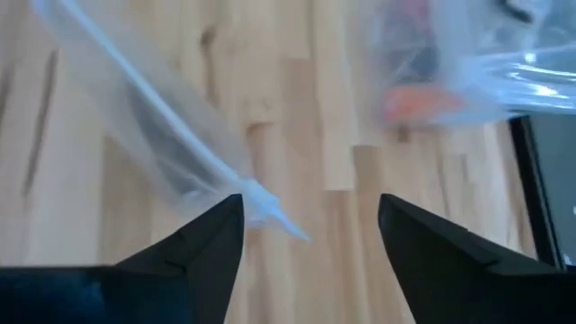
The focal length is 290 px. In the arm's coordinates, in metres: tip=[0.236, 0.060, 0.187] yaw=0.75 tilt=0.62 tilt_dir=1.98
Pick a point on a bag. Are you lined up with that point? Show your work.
Bag: pixel (154, 117)
Going straight down, the gripper lands at: (251, 221)
Offset right in the image: about -0.102 m
Offset up in the image: about 0.100 m
Image right, in the arm's axes = (cos(yaw), sin(yaw)) = (cos(0.75), sin(0.75)) = (0.732, 0.682)
Image up, in the arm's axes = (-sin(yaw), cos(yaw)) = (-0.682, 0.732)
Move = offset right * image right + offset up * image up = -0.102 * (0.732, 0.682) + 0.100 * (-0.682, 0.732) = (-0.143, 0.004) m
Target = tip + move = (0.236, 0.060) + (-0.143, 0.004) = (0.093, 0.064) m
Length of the move = sqrt((-0.143)^2 + 0.004^2) = 0.143 m
Lined up (within 0.02 m)? 0.143 >= 0.02, so no
